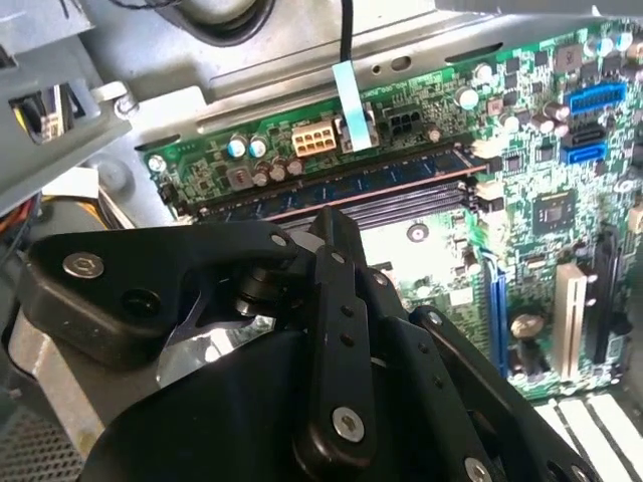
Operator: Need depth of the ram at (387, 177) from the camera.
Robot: 17.3 centimeters.
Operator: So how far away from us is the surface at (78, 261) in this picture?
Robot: 7.0 centimeters.
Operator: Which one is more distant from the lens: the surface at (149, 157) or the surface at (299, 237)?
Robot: The surface at (149, 157).
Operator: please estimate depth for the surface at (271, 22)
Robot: 17.6 centimeters.
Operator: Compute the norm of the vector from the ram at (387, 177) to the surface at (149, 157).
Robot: 11.6 centimeters.
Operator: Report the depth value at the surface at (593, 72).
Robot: 17.2 centimeters.
